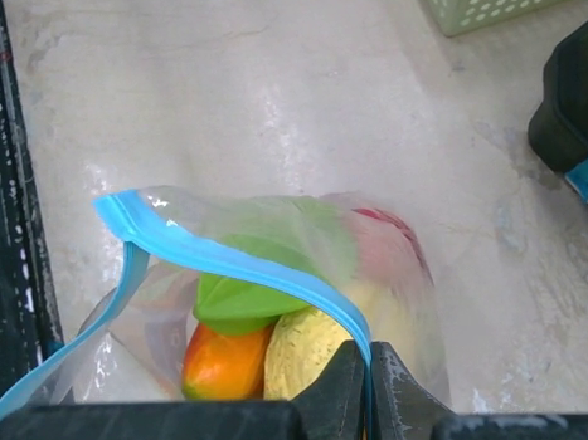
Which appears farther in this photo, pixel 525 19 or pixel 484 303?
pixel 525 19

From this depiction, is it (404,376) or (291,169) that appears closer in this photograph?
(404,376)

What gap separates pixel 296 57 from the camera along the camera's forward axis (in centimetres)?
48.8

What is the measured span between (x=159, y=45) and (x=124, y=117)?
0.240 feet

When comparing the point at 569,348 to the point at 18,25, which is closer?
the point at 569,348

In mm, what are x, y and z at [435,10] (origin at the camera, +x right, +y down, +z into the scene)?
(127, -189, 476)

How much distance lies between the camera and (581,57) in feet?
1.080

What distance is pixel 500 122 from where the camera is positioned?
1.503 feet

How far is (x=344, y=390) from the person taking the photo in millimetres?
100

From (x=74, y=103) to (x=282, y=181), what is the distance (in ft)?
0.623

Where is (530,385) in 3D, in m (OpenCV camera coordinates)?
(0.183, 0.129, 0.402)

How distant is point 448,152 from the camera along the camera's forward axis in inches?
17.92

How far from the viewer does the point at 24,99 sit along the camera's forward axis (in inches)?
19.55

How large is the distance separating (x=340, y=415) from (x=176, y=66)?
453 millimetres

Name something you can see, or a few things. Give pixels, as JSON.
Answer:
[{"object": "teal zip strip", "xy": [213, 259]}]

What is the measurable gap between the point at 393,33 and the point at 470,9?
0.075m

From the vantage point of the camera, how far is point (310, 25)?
0.496 m

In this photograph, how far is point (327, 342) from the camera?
188 millimetres
